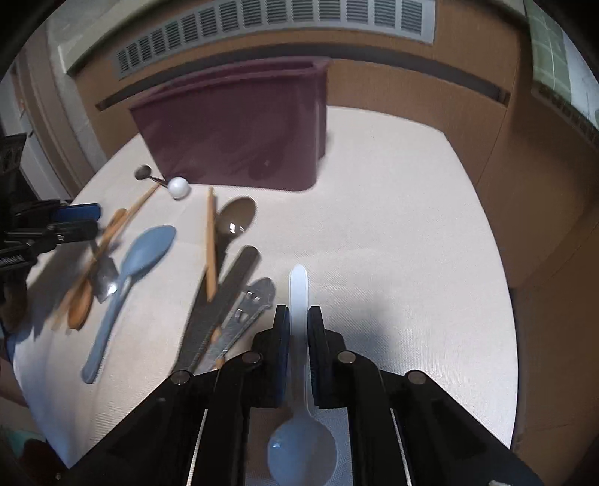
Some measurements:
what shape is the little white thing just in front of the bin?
it's round, like a small ball.
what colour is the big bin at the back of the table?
dark purple or maroon
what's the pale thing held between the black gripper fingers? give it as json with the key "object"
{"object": "spoon"}
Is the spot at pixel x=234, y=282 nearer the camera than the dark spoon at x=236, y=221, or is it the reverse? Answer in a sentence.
That's the spot at pixel x=234, y=282.
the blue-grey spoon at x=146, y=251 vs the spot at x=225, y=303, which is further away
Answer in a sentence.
The blue-grey spoon is further away.
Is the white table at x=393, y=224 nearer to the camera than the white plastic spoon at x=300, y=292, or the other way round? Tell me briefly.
The white plastic spoon, I think.
